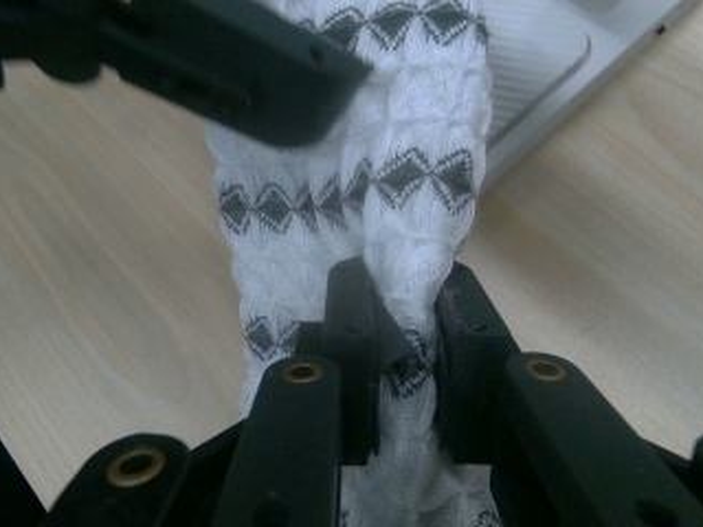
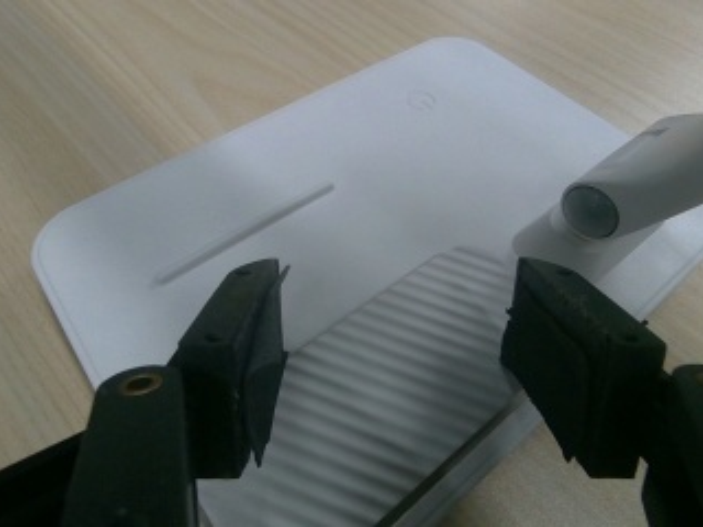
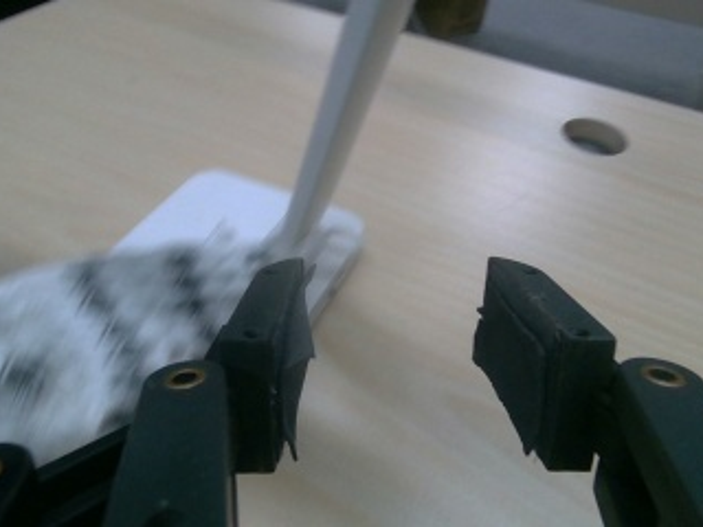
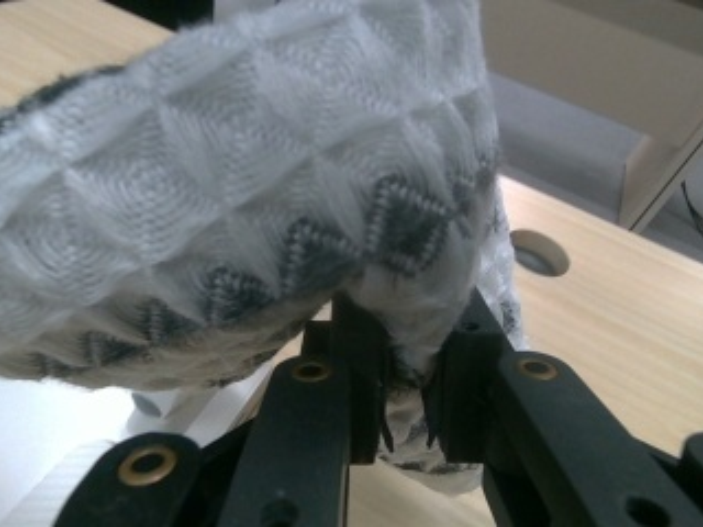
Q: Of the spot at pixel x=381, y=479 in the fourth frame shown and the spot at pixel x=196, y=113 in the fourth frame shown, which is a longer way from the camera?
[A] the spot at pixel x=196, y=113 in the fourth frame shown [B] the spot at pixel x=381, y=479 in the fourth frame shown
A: B
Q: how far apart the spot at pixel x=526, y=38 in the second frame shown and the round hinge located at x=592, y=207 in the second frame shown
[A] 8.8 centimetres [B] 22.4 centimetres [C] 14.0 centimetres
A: C
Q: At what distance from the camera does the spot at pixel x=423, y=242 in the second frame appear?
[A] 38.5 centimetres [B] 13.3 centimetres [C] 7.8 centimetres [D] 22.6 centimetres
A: B
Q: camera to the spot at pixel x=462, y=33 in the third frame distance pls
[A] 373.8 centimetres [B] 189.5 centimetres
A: B
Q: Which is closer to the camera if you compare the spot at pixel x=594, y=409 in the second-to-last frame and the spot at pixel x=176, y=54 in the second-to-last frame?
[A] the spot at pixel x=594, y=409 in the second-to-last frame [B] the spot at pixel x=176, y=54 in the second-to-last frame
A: A
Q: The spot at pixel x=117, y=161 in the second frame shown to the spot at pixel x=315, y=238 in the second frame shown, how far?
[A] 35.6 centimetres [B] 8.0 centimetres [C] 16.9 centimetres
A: B
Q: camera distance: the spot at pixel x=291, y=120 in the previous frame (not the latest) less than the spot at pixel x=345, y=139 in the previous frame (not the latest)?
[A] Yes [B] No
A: B
